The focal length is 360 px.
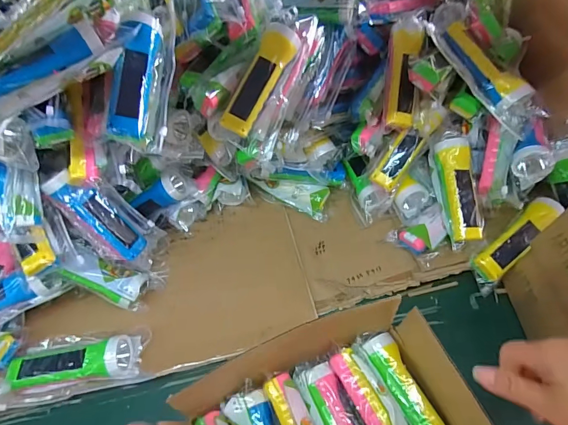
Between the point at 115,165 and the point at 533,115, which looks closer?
the point at 115,165

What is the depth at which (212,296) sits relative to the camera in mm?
603

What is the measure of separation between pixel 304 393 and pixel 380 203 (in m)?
0.342

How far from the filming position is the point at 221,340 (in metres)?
0.564

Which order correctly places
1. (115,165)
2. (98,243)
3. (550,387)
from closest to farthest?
(550,387) < (115,165) < (98,243)

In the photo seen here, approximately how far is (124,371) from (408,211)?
0.502m

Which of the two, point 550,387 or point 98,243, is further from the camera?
point 98,243

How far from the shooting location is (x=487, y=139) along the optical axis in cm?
59.9

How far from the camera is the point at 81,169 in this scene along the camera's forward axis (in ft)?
1.517

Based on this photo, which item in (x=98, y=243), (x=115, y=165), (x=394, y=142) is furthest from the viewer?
(x=394, y=142)

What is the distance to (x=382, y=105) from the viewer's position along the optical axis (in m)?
0.605

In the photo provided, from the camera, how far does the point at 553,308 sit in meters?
0.493

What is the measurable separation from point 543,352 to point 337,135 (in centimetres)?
47.1

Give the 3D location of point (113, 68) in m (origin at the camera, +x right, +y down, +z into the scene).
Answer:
(-0.212, -0.180, 0.455)

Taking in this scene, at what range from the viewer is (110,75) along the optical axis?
46.5 centimetres

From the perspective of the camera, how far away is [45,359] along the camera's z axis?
507 mm

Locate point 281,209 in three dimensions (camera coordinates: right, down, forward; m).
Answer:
(-0.004, -0.005, 0.692)

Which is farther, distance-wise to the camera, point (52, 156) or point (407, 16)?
point (407, 16)

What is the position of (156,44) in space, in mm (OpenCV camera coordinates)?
(-168, -222, 481)

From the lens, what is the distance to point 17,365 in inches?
19.76

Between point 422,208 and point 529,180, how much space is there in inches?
6.21

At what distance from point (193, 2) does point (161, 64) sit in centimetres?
12.0

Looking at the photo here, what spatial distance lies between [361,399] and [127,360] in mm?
324
